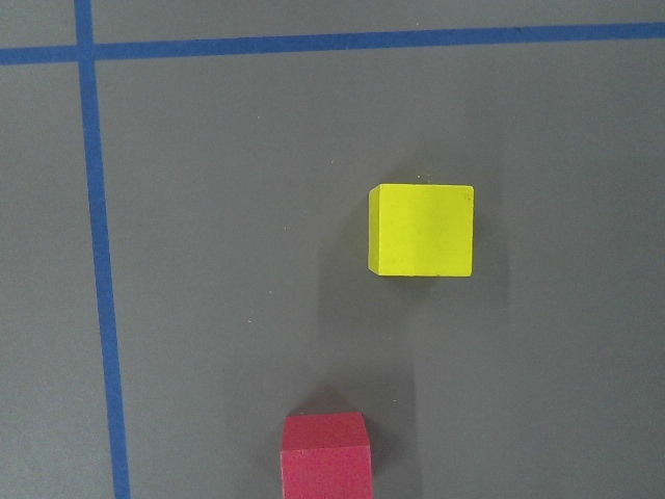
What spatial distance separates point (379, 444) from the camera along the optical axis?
31.7 cm

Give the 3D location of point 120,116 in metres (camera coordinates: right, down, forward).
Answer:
(-0.132, -0.083, 0.299)

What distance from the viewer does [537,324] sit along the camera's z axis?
12.43 inches

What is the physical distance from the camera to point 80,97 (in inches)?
11.69

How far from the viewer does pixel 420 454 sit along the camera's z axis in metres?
0.32

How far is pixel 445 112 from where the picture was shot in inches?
12.03

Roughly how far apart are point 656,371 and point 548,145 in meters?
0.17

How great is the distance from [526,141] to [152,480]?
32.6 cm

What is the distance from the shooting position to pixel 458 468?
0.32 metres

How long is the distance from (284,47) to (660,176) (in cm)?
25.6

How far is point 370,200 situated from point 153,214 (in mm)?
137

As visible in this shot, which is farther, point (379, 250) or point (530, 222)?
point (530, 222)

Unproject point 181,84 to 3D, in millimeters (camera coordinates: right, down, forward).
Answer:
(-94, -103, 299)

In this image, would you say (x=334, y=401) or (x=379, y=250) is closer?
(x=379, y=250)

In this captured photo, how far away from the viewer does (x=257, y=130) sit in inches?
11.89

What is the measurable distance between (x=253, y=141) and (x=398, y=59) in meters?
0.10

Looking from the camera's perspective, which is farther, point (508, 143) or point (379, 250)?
point (508, 143)

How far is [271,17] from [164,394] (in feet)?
0.81

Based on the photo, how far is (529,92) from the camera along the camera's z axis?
1.006ft

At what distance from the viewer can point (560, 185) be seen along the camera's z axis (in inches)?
12.24

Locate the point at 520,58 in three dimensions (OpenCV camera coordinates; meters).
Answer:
(0.119, -0.122, 0.305)
